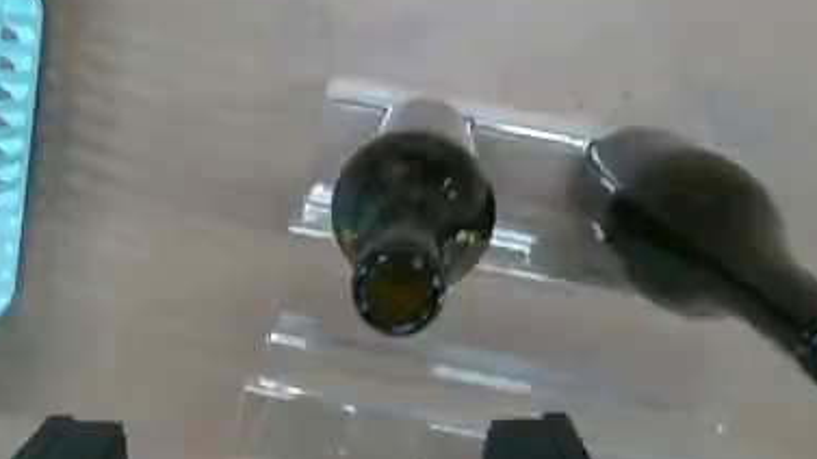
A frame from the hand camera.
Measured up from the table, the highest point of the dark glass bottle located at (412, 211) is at 348 millimeters.
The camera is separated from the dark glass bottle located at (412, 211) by 323 millimeters.
